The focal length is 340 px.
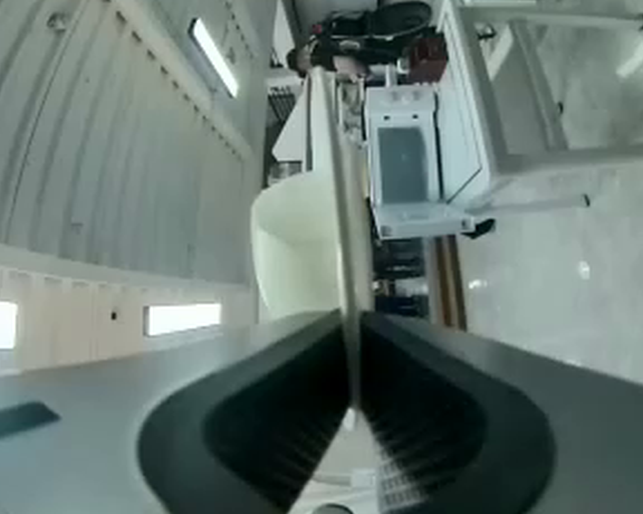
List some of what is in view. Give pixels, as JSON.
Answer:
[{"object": "food", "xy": [293, 246]}]

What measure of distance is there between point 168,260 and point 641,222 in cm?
330.2

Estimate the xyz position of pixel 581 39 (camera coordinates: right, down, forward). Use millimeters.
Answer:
(1174, -895, 1024)

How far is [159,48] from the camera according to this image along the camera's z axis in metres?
2.38

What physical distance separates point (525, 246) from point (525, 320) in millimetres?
517

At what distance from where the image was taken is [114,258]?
2341mm

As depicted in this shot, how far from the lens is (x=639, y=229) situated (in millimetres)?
1013

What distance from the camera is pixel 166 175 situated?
2910 millimetres

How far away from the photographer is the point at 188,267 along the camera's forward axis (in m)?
3.40

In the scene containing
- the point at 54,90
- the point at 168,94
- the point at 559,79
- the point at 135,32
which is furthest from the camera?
the point at 168,94

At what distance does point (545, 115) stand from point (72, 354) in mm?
2617

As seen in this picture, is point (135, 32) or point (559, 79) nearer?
point (559, 79)

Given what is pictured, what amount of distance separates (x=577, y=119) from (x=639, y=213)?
543mm

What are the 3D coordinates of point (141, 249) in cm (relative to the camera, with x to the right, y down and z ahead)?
(-143.8, -0.3, 265.4)

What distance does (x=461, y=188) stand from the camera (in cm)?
91.2

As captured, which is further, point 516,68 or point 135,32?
point 135,32

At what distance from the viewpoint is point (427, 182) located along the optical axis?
1.16 meters

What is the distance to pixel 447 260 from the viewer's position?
159.85 inches
